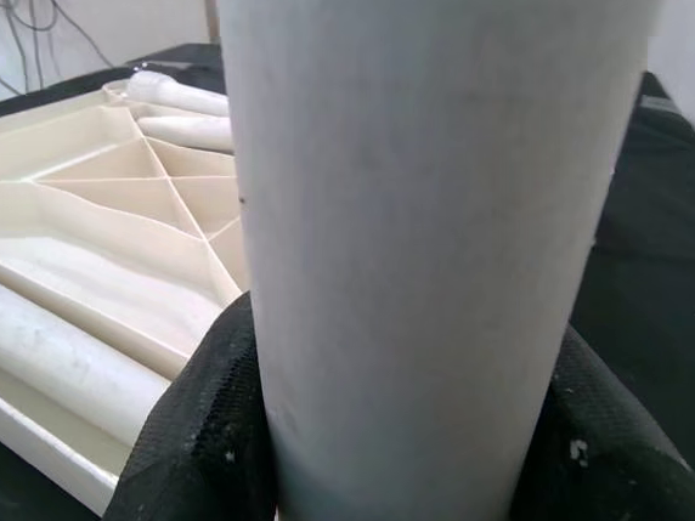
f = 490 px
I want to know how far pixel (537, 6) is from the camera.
4.0 centimetres.
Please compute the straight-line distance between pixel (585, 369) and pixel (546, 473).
1.4 centimetres.
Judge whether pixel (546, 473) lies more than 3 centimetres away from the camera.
Yes.
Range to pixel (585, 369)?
6.6 centimetres.
